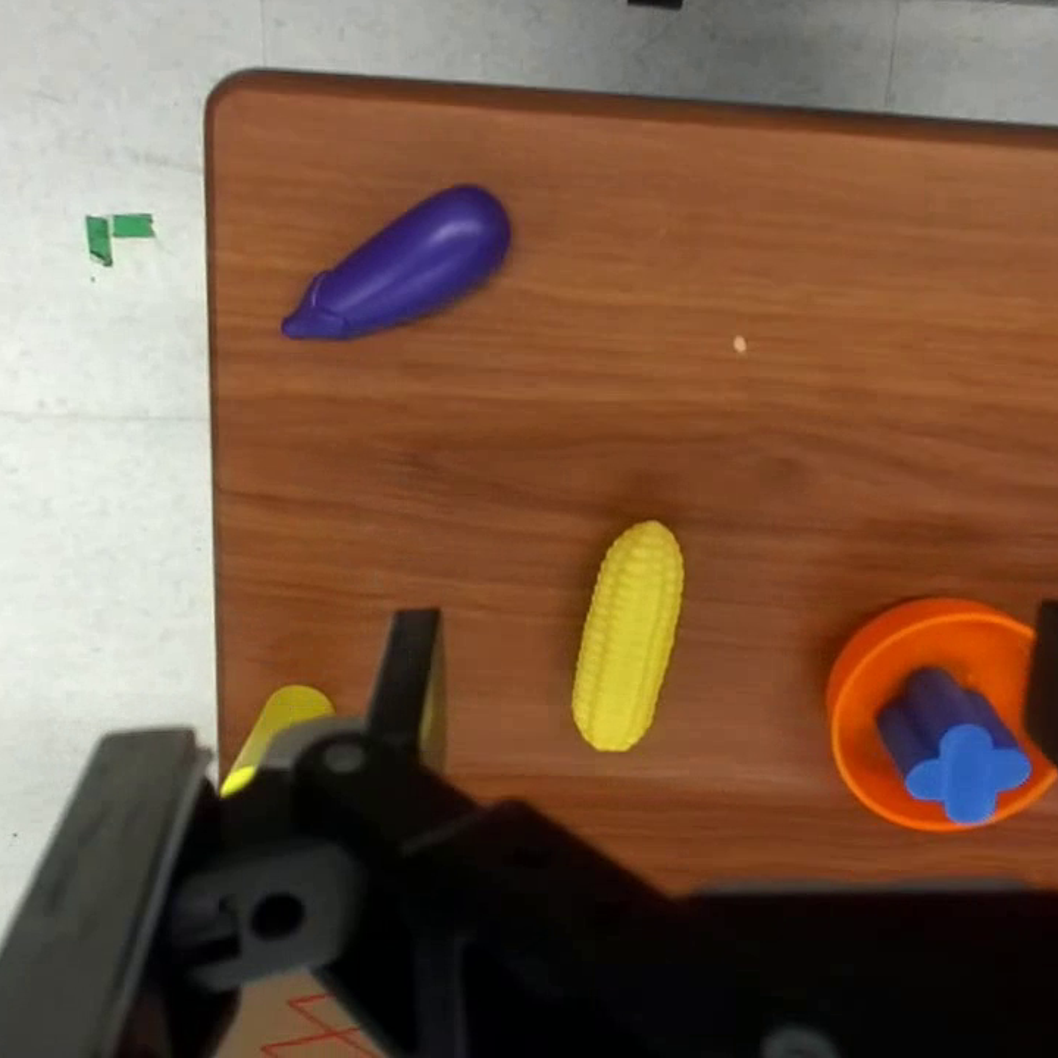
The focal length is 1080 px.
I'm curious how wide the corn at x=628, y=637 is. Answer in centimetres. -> Around 3.4 cm.
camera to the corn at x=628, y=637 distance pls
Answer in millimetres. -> Around 390 mm.
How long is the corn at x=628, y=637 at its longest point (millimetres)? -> Around 89 mm.
